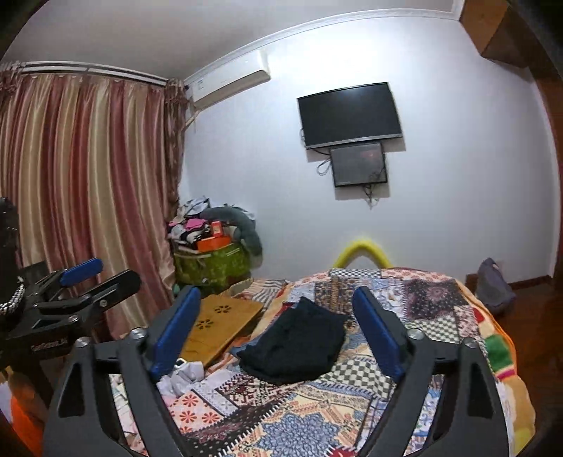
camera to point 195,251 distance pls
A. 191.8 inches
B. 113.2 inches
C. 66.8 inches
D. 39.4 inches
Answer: C.
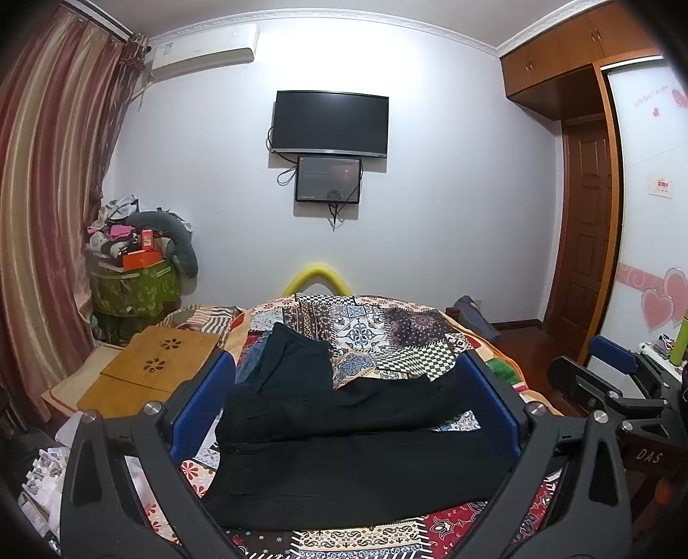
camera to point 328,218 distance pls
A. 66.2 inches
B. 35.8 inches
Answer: A.
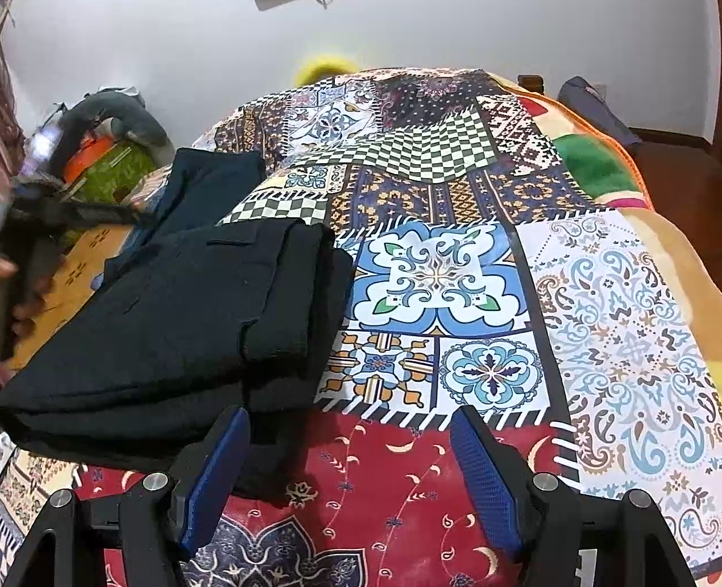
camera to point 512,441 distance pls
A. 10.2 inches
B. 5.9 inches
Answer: B.
